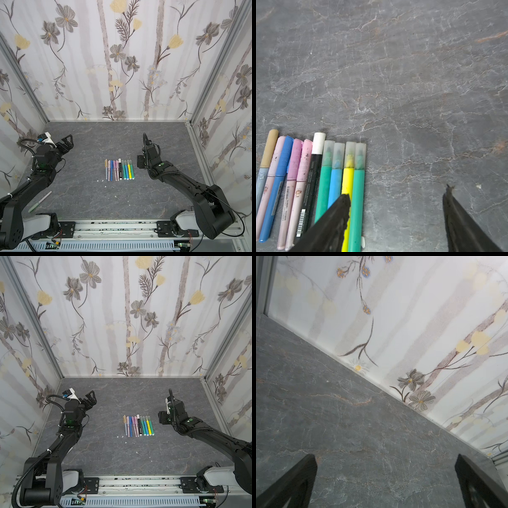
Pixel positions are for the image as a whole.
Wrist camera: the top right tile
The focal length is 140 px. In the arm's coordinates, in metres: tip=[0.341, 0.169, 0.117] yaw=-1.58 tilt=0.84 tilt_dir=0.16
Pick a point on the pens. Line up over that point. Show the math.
Pens: at (309, 185)
Spot straight below the gripper: (407, 189)
Gap right in the image: about -0.136 m
Gap up in the image: about 0.006 m
Image right, in the arm's axes = (cos(yaw), sin(yaw)) = (cos(-1.58), sin(-1.58)) = (-0.009, -1.000)
Image up, in the arm's axes = (-sin(yaw), cos(yaw)) = (1.000, -0.009)
Move = gap right * image right + gap up * image up = -0.136 * (-0.009, -1.000) + 0.006 * (1.000, -0.009) = (0.007, 0.136) m
Goal = tip + move = (0.341, 0.169) + (0.007, 0.136) = (0.348, 0.305) m
Distance to move = sqrt(0.007^2 + 0.136^2) = 0.136 m
Already lined up (within 0.02 m)? 0.136 >= 0.02, so no
